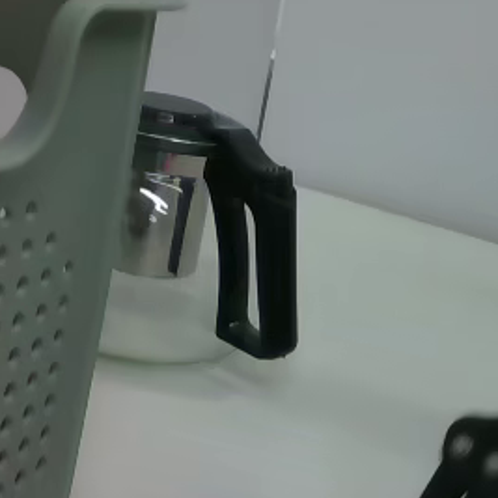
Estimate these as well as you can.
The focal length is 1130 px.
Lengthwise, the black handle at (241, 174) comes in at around 110 mm.
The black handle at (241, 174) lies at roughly 516 mm from the camera.
